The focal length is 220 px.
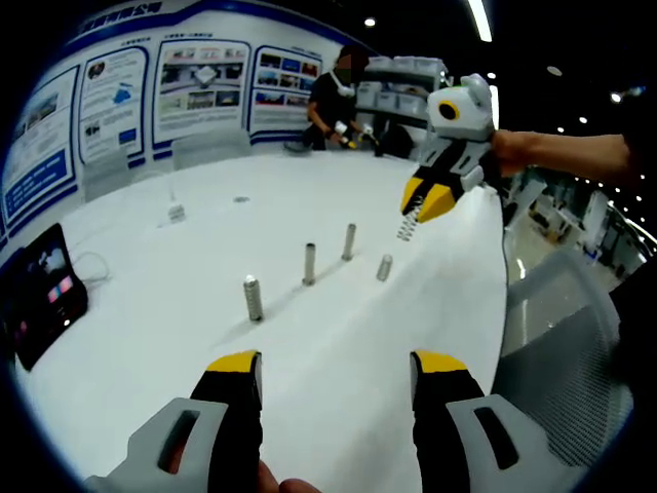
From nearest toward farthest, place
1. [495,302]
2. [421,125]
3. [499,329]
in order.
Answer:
[499,329], [495,302], [421,125]

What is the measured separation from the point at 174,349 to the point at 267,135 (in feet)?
8.047

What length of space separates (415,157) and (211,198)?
7.252ft

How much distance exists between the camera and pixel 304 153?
1.174 m

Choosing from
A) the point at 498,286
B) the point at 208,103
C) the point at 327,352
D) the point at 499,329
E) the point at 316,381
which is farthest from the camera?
the point at 208,103

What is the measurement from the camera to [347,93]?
3.879 feet

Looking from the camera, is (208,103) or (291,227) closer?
(291,227)

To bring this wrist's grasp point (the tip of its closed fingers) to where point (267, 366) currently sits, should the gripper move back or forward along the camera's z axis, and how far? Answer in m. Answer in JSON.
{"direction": "forward", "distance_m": 0.063}

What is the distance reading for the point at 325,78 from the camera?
1133 millimetres

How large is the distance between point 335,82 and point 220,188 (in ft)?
3.836

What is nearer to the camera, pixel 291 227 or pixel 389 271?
pixel 389 271

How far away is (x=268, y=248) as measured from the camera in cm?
33.8

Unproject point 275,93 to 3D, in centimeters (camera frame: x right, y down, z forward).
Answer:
(-62.3, -172.5, 186.1)

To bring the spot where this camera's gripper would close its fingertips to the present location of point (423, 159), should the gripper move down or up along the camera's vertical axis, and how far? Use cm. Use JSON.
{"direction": "up", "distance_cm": 17.3}

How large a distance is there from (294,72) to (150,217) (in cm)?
244.0

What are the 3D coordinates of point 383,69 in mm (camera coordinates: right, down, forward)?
(580, -2096, 1794)

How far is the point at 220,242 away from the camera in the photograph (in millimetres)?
334

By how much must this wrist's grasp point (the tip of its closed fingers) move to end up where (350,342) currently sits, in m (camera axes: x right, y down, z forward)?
(0.015, 0.036, 0.098)

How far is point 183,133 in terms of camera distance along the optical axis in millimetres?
1396

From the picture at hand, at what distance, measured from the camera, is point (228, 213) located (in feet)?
1.404

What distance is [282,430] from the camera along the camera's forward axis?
0.419 feet

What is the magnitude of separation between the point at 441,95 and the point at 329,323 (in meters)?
0.288

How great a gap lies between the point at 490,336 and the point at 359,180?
67.1cm

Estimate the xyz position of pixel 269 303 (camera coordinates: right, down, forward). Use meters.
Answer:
(-0.074, 0.060, 0.244)

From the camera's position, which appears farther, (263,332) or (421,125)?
(421,125)

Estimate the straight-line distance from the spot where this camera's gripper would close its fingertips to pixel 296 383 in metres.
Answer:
0.087

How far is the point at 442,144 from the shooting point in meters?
0.224
